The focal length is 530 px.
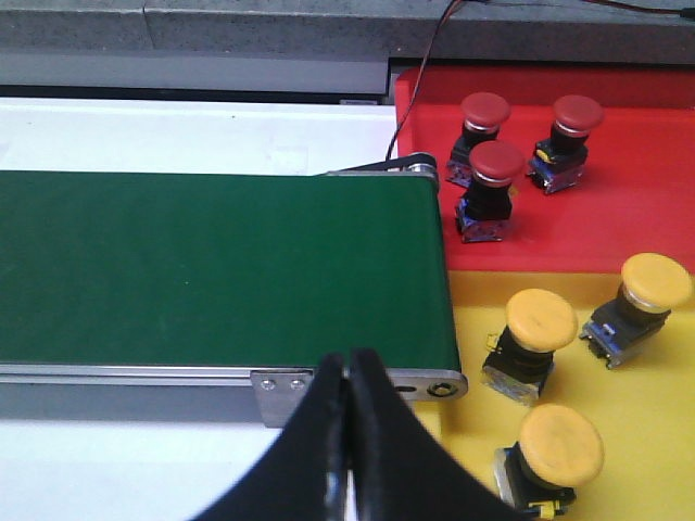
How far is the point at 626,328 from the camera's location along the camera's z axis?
33.0cm

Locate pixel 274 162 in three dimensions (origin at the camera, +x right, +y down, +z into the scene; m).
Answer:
(-0.064, -0.079, 0.490)

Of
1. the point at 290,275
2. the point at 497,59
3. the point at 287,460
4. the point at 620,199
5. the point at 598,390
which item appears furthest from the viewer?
the point at 497,59

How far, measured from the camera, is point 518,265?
37.3cm

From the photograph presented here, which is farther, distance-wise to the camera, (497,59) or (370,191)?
(497,59)

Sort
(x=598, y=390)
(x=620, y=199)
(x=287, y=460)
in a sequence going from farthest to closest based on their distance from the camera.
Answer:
1. (x=620, y=199)
2. (x=598, y=390)
3. (x=287, y=460)

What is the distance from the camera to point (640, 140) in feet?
1.666

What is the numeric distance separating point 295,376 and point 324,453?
210mm

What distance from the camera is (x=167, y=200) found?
0.359 metres

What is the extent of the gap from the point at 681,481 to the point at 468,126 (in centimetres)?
27.2

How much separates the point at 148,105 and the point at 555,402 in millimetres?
458

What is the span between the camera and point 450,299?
0.312 m

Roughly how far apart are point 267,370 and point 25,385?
0.592 feet

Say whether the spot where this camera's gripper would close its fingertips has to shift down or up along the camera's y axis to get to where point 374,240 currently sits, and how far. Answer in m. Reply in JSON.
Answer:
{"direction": "up", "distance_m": 0.037}

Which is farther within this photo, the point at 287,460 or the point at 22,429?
the point at 22,429

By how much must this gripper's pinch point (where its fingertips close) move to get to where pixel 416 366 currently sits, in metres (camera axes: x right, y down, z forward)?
(0.035, 0.030, 0.164)

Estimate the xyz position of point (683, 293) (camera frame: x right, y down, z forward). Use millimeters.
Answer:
(190, 25, 302)

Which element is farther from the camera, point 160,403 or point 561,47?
point 561,47

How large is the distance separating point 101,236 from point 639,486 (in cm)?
35.3

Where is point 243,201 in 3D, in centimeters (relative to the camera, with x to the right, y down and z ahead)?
(-6.7, -3.1, 35.9)

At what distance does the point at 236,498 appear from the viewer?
2.59 inches

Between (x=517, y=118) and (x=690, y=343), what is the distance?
260mm

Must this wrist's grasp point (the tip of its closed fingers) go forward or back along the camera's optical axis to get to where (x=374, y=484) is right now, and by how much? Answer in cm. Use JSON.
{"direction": "back", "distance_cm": 4.7}

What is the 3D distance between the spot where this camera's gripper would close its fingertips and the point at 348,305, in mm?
189

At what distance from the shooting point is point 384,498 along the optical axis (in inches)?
2.55

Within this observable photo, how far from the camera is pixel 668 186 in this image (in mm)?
468

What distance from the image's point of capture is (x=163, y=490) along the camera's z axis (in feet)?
1.011
